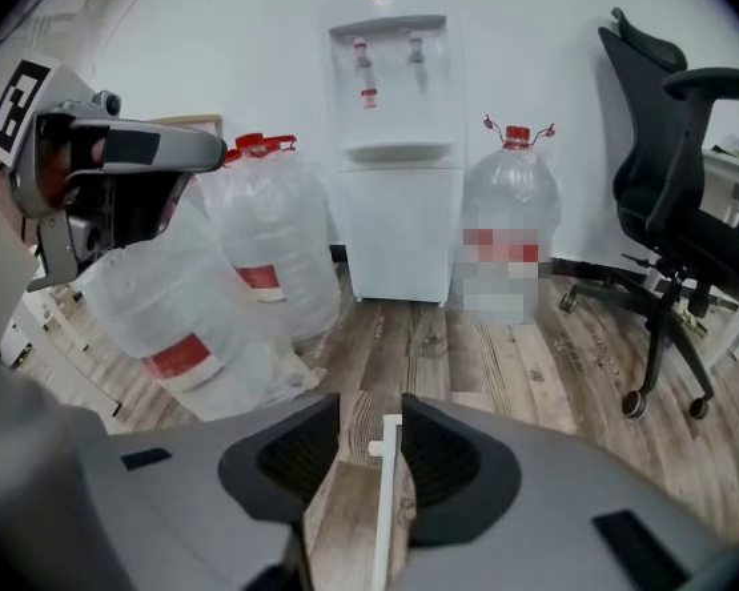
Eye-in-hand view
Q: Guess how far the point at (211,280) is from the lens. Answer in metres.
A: Around 0.269 m.
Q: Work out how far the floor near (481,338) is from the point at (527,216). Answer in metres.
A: Around 0.320 m.
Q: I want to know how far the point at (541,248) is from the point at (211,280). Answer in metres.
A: Around 0.691 m.
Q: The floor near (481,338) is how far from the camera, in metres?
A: Around 0.477 m.
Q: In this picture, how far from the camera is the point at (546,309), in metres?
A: Around 0.527 m.
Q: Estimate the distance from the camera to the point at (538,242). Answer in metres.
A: Around 0.392 m.
